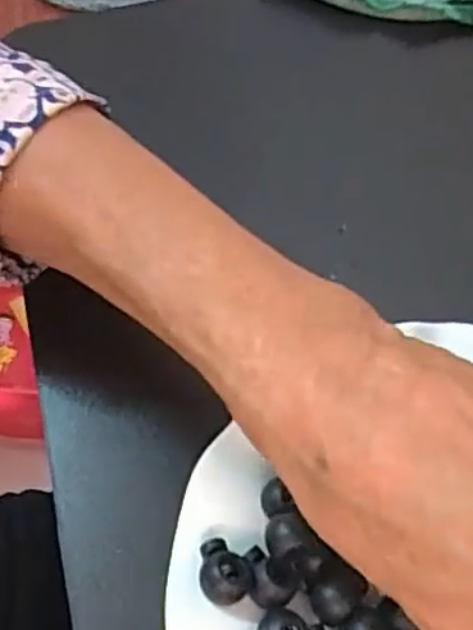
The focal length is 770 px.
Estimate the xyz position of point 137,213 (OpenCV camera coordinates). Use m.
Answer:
(-0.031, -0.033, 0.242)

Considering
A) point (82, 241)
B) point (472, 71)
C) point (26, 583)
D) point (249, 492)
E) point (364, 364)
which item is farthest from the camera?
point (26, 583)

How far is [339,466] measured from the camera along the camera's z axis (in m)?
0.195

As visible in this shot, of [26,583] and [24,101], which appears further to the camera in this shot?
[26,583]

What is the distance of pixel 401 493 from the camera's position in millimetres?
189

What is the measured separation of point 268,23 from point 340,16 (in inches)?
1.70

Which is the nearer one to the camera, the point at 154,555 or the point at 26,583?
the point at 154,555

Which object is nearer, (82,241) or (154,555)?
(82,241)

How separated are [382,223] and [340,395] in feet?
1.201

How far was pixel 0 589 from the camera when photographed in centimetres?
48.6

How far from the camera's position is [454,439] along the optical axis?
19.1cm

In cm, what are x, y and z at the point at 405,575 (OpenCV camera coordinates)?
(4.1, 6.3, 19.6)

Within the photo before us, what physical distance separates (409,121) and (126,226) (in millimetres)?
302

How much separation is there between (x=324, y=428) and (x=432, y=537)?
0.114 feet

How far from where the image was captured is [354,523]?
0.196m

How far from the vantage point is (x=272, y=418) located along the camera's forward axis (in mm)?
204

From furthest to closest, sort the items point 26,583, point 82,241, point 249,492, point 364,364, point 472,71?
1. point 26,583
2. point 472,71
3. point 249,492
4. point 82,241
5. point 364,364

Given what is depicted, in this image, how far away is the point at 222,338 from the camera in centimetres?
21.2

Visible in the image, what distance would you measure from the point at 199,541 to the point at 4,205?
125 mm

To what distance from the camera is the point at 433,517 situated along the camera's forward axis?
0.186m

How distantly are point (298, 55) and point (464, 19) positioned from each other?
0.098 metres

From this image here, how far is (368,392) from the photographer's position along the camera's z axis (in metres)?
0.199

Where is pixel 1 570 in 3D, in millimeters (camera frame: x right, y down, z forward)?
(-146, 157, 487)
